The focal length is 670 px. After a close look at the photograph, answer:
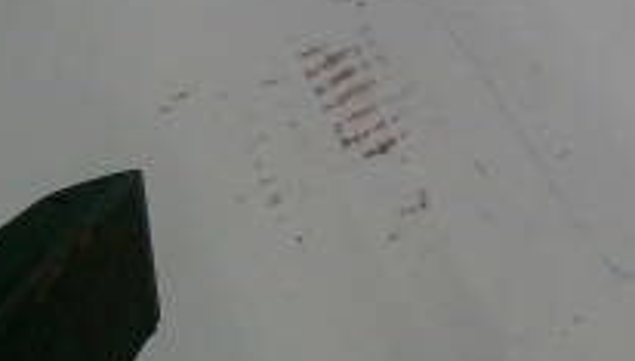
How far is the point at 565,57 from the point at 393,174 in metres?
0.107

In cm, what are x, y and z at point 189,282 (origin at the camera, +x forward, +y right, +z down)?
(30.5, -5.4, 4.4)

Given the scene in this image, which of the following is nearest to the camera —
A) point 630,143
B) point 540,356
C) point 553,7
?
point 540,356

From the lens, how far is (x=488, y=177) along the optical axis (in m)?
0.302

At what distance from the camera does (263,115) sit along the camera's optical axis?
33.3 cm

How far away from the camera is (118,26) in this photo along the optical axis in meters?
0.370

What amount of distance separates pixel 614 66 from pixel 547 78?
0.115 ft

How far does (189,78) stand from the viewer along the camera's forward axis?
0.349 metres

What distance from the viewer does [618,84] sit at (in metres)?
0.310

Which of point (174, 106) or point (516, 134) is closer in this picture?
point (516, 134)

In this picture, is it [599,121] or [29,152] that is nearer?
[599,121]

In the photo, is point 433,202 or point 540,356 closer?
point 540,356

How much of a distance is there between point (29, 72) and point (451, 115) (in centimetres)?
21.8

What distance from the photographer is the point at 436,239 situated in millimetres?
294

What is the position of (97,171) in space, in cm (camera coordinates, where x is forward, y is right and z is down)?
(33.6, -10.3, -0.5)

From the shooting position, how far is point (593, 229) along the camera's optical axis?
0.932 ft

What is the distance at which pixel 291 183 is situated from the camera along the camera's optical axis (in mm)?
316

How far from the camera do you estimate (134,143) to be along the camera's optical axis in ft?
1.112

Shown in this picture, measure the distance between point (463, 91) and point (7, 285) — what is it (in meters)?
0.277

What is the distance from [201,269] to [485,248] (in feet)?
0.410

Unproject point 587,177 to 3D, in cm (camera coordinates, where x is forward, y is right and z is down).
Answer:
(29.4, 12.4, -0.1)

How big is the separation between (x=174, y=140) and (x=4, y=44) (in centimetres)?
11.6

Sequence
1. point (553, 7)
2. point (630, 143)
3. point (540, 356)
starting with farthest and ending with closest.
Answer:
1. point (553, 7)
2. point (630, 143)
3. point (540, 356)
